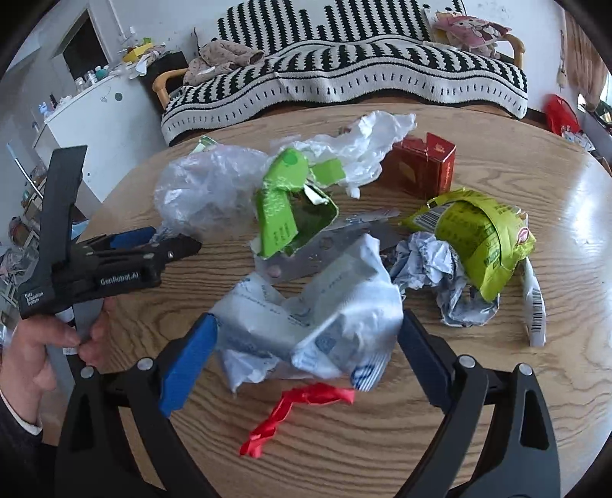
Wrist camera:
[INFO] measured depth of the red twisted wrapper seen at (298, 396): 11 centimetres
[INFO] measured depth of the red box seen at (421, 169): 15 centimetres
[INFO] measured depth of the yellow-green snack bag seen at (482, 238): 11 centimetres
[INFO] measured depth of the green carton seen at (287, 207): 11 centimetres
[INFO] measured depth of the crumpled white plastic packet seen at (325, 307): 10 centimetres
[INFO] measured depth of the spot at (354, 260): 11 centimetres
